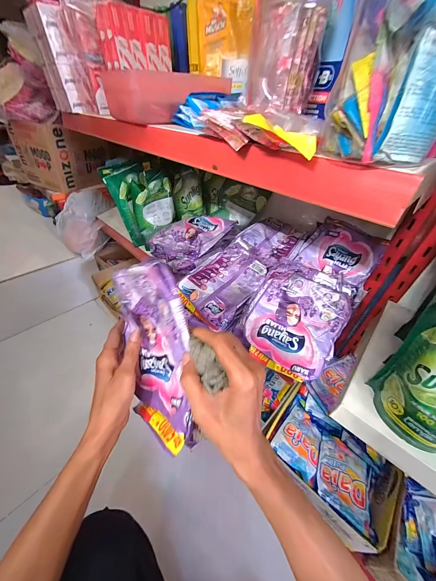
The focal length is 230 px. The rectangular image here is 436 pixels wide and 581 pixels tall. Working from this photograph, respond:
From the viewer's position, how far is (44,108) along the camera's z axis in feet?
2.513

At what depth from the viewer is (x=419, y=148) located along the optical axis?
0.182m

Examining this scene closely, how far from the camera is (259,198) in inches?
23.83

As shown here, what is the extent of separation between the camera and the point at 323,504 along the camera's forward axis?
1.351 feet

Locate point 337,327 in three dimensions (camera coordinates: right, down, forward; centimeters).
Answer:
(19.1, 6.0, 36.1)

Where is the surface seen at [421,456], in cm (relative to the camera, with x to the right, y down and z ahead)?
(30.0, 24.5, 33.3)

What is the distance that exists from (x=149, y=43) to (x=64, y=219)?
0.630 m

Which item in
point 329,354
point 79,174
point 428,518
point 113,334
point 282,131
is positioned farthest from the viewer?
point 79,174

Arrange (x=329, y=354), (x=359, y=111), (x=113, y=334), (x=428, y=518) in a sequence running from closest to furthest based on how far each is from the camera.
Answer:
1. (x=359, y=111)
2. (x=113, y=334)
3. (x=329, y=354)
4. (x=428, y=518)

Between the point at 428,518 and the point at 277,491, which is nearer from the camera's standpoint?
the point at 277,491

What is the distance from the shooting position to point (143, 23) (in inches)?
17.60

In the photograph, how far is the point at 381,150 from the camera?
0.180 m

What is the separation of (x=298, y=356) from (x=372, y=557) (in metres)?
0.398

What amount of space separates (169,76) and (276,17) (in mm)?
182

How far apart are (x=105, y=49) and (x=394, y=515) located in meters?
1.043

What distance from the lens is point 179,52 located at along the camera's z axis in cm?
54.8

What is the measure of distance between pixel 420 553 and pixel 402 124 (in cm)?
65.9

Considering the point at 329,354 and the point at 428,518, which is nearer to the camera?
the point at 329,354

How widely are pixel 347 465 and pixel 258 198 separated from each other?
65.2 centimetres

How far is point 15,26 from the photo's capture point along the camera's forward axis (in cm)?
61.5

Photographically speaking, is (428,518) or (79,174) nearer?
(428,518)

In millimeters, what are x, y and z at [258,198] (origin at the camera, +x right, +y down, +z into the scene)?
(108, -247, 603)

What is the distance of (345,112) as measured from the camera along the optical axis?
18.6 cm
